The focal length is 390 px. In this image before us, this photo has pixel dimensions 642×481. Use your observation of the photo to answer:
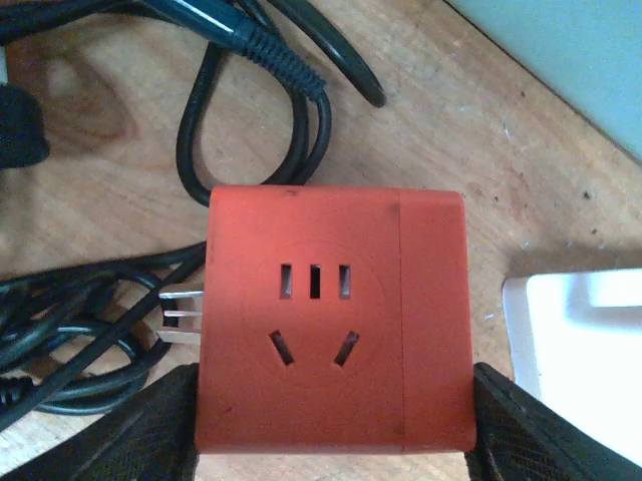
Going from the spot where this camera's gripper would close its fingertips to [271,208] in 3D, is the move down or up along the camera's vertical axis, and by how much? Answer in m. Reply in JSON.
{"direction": "up", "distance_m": 0.042}

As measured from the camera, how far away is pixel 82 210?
0.137m

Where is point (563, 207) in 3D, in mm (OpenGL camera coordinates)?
(106, 17, -175)

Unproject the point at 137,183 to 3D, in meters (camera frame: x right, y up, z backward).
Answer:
(-0.069, 0.022, -0.142)

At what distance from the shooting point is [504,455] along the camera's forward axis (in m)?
0.071

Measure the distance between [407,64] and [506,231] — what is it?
8.5 cm

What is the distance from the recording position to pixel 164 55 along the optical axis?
15.2 centimetres

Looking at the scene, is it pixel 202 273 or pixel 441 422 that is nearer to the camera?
pixel 441 422

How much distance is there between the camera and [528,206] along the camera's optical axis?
172 millimetres

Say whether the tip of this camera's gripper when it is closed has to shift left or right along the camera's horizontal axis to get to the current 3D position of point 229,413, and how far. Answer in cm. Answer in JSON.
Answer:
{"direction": "left", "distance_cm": 2.0}

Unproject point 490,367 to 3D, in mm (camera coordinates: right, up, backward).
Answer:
(36, -27, -85)

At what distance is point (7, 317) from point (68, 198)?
1.79 inches

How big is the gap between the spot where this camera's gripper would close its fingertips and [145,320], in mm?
73

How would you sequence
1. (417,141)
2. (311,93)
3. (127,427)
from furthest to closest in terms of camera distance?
(417,141)
(311,93)
(127,427)

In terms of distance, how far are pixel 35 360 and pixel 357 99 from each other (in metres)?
0.151

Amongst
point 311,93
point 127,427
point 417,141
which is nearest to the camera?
point 127,427

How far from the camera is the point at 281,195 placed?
0.088 meters

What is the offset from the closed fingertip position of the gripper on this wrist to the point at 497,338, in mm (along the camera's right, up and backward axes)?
(68, -4, -62)

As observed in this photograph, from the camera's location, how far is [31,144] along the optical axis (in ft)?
0.365

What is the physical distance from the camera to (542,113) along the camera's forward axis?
182 millimetres

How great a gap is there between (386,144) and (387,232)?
0.087 metres

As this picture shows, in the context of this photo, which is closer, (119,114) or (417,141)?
(119,114)

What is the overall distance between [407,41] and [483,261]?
0.338 ft

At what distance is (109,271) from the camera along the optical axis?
0.419 feet

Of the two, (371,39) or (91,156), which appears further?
(371,39)

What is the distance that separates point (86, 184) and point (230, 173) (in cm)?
5.0

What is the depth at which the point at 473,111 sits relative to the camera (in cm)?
17.5
